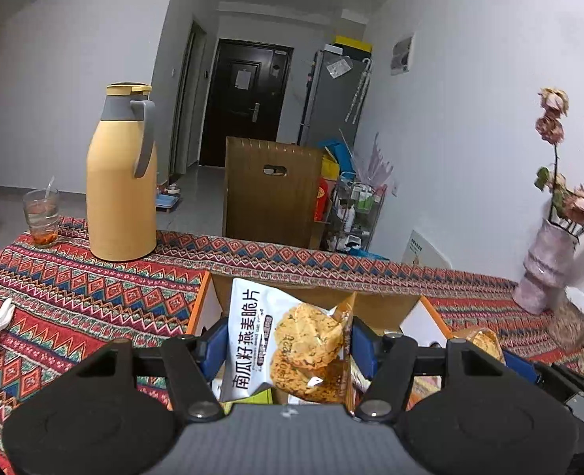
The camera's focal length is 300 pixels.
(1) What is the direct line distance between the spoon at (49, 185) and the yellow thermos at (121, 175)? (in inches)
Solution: They're about 9.1 inches apart.
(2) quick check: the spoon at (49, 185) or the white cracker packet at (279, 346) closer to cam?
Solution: Should be the white cracker packet.
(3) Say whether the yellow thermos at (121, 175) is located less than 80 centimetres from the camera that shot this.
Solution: Yes
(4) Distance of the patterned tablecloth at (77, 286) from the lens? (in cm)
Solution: That's 37.9 centimetres.
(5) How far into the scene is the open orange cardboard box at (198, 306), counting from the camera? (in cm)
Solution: Roughly 30.9 centimetres from the viewpoint.
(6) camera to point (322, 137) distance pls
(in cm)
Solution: That's 289.8 centimetres.
